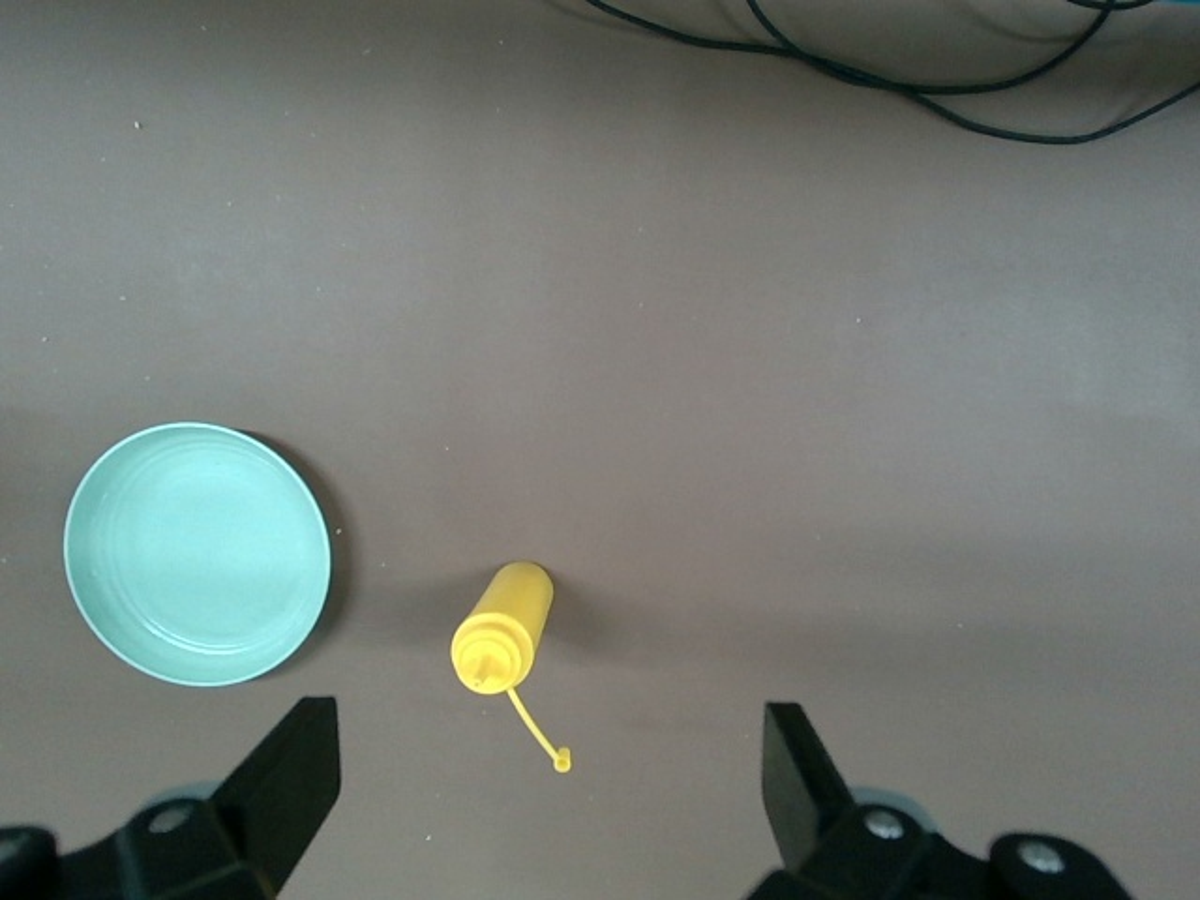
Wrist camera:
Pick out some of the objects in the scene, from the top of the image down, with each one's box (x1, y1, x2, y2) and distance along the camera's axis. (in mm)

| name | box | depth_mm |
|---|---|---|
| turquoise plate | [64, 424, 330, 686] | 553 |
| yellow squeeze bottle | [450, 562, 572, 772] | 405 |

